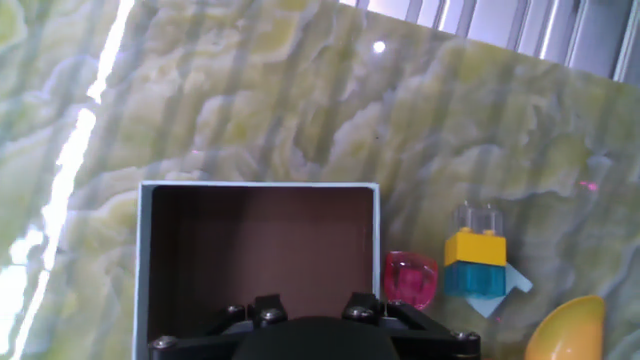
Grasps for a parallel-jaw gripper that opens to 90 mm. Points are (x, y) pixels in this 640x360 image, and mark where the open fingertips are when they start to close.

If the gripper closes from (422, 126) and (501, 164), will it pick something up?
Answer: No

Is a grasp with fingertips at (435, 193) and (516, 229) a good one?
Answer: Yes

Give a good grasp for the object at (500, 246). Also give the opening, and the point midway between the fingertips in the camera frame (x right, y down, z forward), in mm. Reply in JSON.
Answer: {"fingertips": [[463, 308], [468, 185]], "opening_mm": 90, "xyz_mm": [104, 52, 331]}

